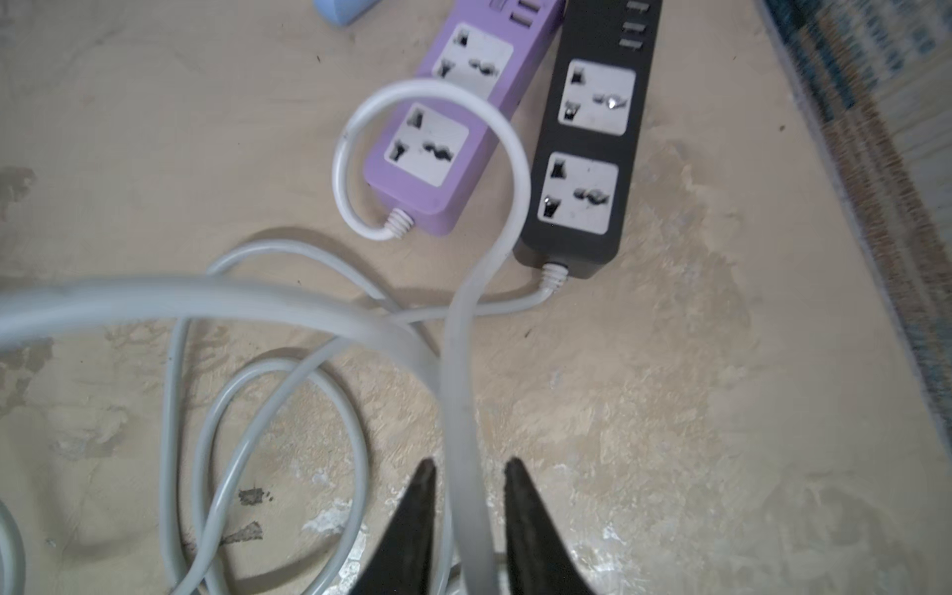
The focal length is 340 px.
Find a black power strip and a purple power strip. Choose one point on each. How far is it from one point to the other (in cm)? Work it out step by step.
Black power strip: at (593, 139), depth ≈ 16.9 cm
Purple power strip: at (433, 149), depth ≈ 17.4 cm
Offset across the image ≈ 8.1 cm
Depth offset = 17.4 - 16.9 = 0.5 cm
Distance = sqrt(offset across the image^2 + depth offset^2) = sqrt(8.1^2 + 0.5^2) = 8.1 cm
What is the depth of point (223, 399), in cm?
18.4
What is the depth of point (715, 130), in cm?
20.0
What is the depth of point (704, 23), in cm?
21.0
